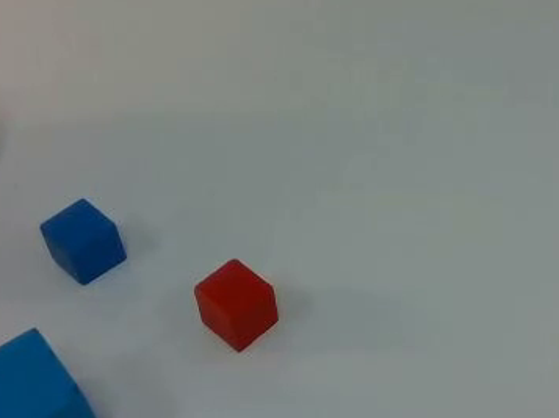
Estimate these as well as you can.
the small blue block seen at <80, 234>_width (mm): 37
